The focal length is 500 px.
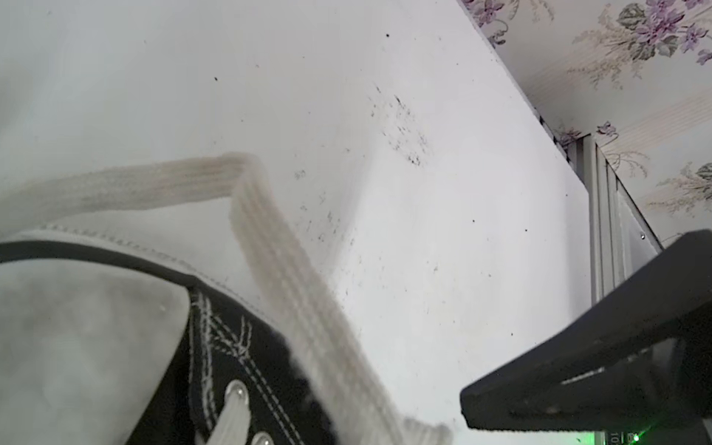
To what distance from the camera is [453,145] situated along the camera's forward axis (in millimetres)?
323

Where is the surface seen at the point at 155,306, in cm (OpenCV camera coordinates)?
(-4.7, 1.9, 12.4)

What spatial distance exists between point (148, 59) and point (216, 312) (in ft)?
0.311

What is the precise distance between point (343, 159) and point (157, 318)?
0.135 m

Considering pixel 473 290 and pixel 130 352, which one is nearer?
pixel 130 352

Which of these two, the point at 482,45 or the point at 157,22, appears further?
the point at 482,45

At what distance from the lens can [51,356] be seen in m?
0.105

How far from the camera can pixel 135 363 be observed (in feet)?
0.378

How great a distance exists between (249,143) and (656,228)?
0.628 metres

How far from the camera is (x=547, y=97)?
21.39 inches

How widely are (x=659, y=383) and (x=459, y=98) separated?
251mm

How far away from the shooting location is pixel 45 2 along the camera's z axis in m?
0.164

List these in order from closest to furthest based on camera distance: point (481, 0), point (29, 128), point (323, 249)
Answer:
point (29, 128)
point (323, 249)
point (481, 0)

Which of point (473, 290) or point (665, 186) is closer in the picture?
point (473, 290)

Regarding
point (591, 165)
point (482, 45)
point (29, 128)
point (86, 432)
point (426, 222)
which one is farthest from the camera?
point (591, 165)

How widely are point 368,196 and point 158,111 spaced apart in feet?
0.338

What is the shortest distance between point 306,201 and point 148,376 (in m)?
0.111

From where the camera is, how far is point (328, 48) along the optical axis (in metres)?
0.257

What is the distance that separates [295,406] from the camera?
0.498 ft

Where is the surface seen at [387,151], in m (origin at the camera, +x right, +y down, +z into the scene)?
(0.018, -0.036, 0.268)

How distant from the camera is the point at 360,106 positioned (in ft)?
0.860

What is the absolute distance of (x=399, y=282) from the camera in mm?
246

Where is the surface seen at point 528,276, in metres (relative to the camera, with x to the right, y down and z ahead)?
(0.126, 0.037, 0.348)
